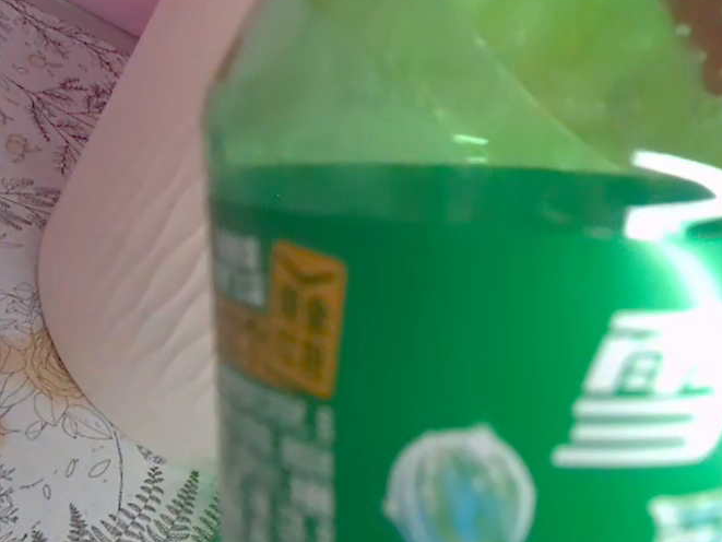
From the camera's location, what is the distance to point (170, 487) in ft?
1.397

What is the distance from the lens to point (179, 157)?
31.8 cm

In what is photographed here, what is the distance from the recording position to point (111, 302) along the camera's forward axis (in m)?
0.379

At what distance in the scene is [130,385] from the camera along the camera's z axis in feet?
1.299

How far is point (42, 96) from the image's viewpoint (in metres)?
0.507

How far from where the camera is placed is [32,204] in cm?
46.5

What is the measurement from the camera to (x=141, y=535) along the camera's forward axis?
0.405 metres

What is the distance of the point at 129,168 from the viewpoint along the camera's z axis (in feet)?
1.146

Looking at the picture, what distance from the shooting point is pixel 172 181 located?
0.325 m
